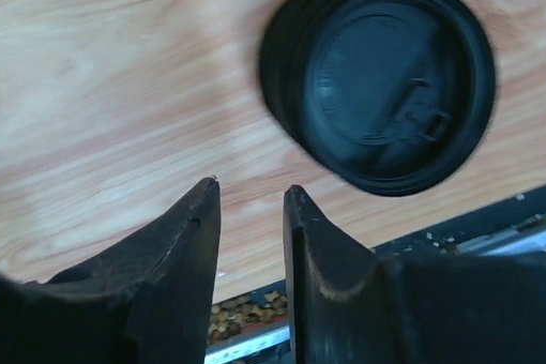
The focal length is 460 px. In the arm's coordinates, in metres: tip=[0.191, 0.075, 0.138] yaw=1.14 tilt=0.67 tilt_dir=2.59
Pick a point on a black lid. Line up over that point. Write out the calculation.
Black lid: at (378, 80)
Going straight down, the gripper lands at: (240, 120)
Offset right in the picture ≈ 0.061 m
Offset up in the picture ≈ 0.028 m
Picture right, in the arm's axes = (cos(yaw), sin(yaw)) = (cos(1.14), sin(1.14)) = (0.418, 0.909)
Picture up, in the arm's axes = (-sin(yaw), cos(yaw)) = (-0.909, 0.418)
Move = offset right × picture right + offset up × picture up = 0.061 × (0.418, 0.909) + 0.028 × (-0.909, 0.418) = (0.000, 0.067) m
New position = tip + move = (0.191, 0.075) + (0.000, 0.067) = (0.191, 0.142) m
Length of the move = √(0.000² + 0.067²) = 0.067 m
Lined up before the move (within 0.02 m)? 0.067 ≥ 0.02, so no
